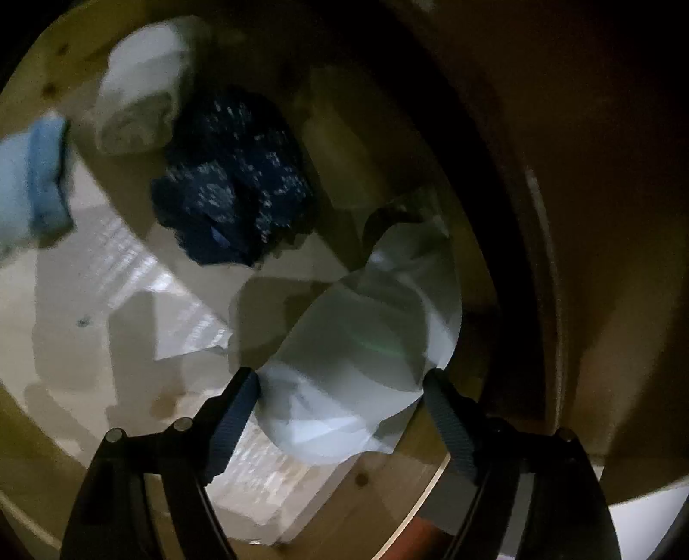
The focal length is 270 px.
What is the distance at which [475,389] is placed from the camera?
0.192 meters

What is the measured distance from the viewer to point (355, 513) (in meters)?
0.163

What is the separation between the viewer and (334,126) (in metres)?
0.153

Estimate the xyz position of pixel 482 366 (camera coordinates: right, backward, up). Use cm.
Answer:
(12.3, -20.1, -5.9)

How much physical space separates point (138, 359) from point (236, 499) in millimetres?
106

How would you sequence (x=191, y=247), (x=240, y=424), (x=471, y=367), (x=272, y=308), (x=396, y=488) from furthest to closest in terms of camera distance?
(x=471, y=367), (x=396, y=488), (x=272, y=308), (x=191, y=247), (x=240, y=424)

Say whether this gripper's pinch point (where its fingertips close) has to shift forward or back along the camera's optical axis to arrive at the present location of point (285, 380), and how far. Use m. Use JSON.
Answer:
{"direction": "back", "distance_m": 0.027}

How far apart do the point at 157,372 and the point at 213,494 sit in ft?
0.279

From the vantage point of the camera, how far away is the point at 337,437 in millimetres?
104

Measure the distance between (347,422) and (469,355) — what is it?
0.532 feet

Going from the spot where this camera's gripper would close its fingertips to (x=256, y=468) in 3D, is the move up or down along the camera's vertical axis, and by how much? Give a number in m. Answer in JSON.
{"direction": "down", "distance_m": 0.068}

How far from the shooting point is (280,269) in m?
0.141

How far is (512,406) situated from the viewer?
0.564 feet

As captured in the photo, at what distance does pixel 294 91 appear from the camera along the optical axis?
138mm

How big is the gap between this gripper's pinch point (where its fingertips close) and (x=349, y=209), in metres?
0.103

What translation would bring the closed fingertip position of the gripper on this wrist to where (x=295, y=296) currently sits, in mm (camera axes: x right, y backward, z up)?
(-26, -17, 37)

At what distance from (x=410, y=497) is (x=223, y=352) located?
0.566 feet

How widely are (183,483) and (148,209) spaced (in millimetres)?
115

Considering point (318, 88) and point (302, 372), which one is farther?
point (318, 88)

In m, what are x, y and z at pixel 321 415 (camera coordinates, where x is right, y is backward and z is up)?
(-0.008, -0.100, -0.048)

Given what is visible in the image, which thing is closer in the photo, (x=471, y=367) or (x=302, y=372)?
(x=302, y=372)

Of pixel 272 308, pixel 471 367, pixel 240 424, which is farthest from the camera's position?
pixel 471 367

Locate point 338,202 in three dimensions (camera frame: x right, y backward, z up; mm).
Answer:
(-1, -165, 62)

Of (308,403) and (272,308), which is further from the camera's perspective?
(272,308)

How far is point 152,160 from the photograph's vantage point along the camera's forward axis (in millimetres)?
95

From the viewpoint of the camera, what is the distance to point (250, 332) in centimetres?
13.2

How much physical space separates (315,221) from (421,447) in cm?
19.0
